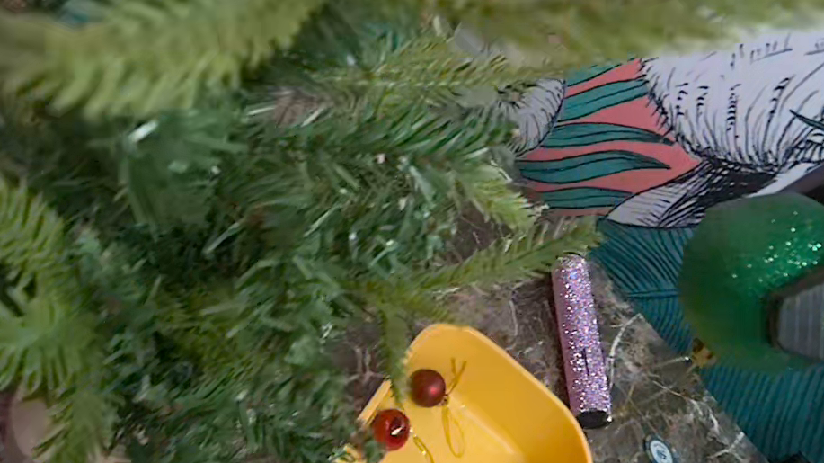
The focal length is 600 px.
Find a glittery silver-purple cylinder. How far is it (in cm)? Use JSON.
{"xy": [575, 306], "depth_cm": 63.2}
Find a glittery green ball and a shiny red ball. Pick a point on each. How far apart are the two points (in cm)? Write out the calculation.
Glittery green ball: at (760, 238), depth ≈ 17.5 cm
Shiny red ball: at (389, 426), depth ≈ 43.3 cm
Difference in the image plane ≈ 19.0 cm
Depth difference = 43.3 - 17.5 = 25.8 cm
Total distance = √(difference in the image plane² + depth difference²) = √(19.0² + 25.8²) = 32.0 cm
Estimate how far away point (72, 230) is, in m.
0.15
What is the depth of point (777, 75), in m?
0.67
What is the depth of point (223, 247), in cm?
16.8
